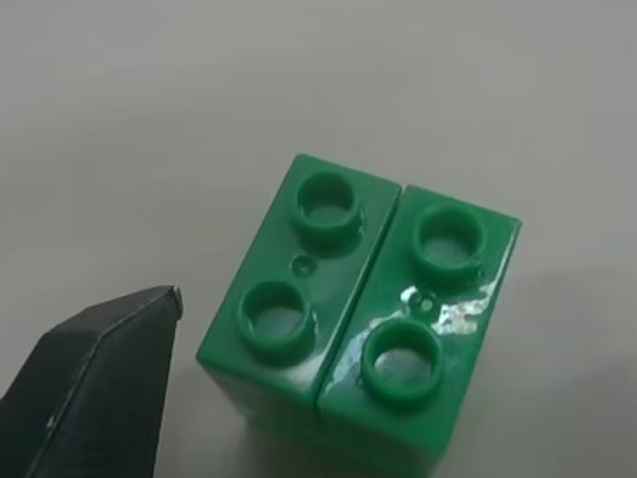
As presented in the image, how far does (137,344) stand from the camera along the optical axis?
0.087 meters

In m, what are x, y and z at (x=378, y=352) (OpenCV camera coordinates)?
(0.007, 0.014, 0.082)

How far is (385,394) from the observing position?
0.261 ft

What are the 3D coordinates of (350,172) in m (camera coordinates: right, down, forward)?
(0.004, -0.009, 0.095)

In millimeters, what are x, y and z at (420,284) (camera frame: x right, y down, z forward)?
(13, 6, 89)

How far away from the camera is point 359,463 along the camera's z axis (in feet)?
0.311

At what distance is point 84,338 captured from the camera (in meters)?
0.076

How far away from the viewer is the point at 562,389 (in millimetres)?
92

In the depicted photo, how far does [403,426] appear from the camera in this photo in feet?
0.262

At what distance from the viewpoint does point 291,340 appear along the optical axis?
0.269ft

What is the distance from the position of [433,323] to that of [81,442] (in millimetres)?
43

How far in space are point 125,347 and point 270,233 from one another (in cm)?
2.4

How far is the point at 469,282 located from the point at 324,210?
0.91 inches

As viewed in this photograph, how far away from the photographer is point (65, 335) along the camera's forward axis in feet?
0.254

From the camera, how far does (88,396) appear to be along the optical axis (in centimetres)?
6.8
